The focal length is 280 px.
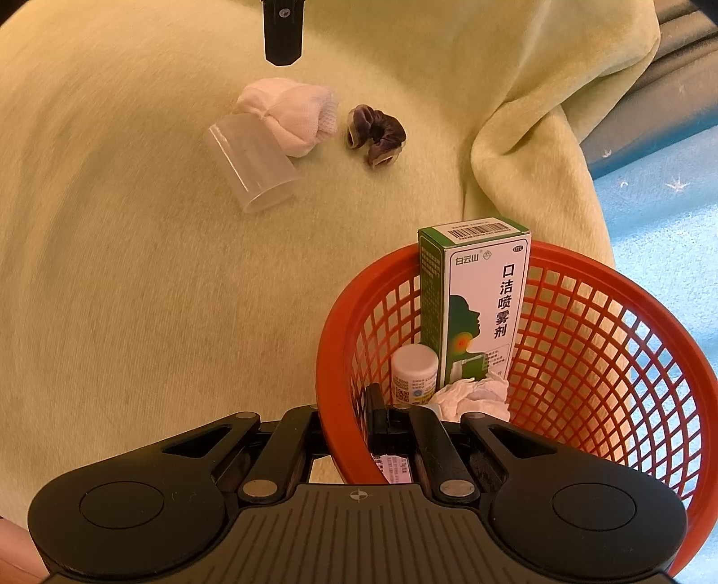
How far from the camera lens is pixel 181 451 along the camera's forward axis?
64mm

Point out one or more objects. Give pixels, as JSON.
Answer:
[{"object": "white bottle", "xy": [415, 373]}, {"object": "small white box", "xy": [395, 470]}, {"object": "orange basket", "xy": [606, 288]}]

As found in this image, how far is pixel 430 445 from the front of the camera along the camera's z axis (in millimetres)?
68

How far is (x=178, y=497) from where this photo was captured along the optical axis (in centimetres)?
4.1

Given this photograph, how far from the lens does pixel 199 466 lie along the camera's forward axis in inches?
2.13

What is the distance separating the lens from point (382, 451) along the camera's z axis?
85 millimetres

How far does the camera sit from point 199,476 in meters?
0.050

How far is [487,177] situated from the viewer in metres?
0.311
